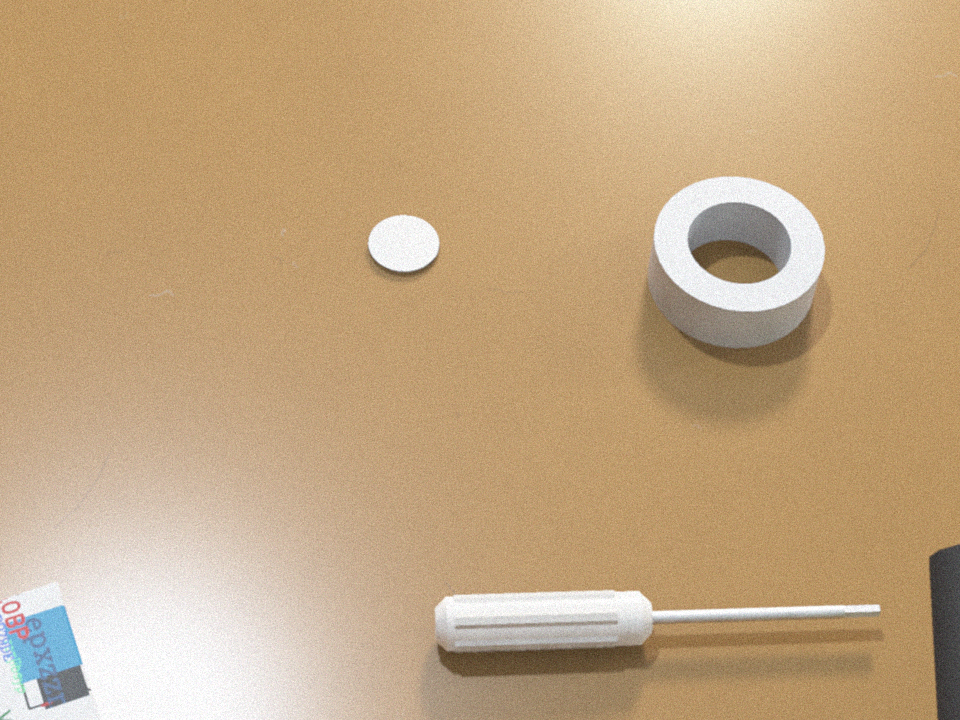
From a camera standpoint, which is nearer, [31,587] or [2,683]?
[2,683]

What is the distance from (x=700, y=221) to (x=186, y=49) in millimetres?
185

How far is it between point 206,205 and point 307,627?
154 mm

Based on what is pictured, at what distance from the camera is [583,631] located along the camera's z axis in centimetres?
54.5

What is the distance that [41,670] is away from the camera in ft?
1.69

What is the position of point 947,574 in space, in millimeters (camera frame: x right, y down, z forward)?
(96, 44, 413)

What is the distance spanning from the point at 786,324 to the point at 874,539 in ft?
0.24

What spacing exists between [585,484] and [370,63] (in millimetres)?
177

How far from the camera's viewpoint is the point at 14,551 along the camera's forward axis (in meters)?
0.57

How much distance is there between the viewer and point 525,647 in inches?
21.48

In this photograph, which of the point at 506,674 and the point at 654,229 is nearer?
the point at 506,674

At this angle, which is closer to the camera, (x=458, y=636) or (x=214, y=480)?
(x=458, y=636)

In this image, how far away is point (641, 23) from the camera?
0.69 meters

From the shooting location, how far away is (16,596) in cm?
52.7

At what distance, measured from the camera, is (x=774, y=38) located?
69.1 centimetres

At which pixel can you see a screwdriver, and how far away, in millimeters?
(587, 619), 544 millimeters

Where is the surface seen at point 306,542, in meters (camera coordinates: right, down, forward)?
(-0.049, 0.052, 0.571)

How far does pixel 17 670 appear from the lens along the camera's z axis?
1.688 feet
